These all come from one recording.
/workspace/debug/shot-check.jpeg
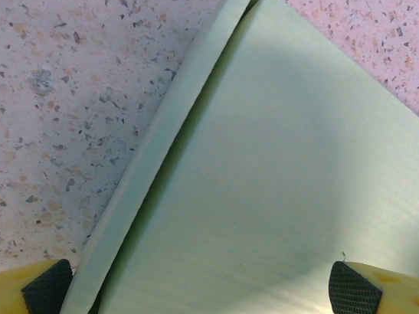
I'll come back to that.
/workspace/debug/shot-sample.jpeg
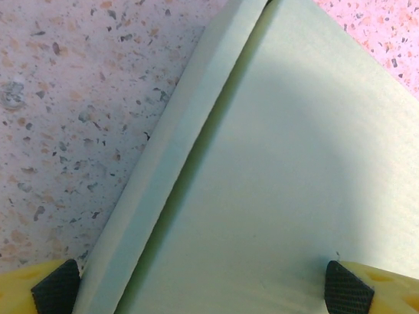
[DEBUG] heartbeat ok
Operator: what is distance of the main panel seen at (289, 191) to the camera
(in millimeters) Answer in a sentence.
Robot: The camera depth at the main panel seen at (289, 191) is 83 millimeters.
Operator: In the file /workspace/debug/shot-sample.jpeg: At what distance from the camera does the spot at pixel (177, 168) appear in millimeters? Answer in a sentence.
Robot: The camera depth at the spot at pixel (177, 168) is 69 millimeters.
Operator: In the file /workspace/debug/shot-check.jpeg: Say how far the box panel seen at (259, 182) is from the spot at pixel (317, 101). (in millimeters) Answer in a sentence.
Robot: The distance from the box panel seen at (259, 182) to the spot at pixel (317, 101) is 31 millimeters.
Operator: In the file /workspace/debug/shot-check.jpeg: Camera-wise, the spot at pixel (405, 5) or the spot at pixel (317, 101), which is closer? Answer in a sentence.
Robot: Of the spot at pixel (405, 5) and the spot at pixel (317, 101), the camera is closer to the spot at pixel (317, 101).
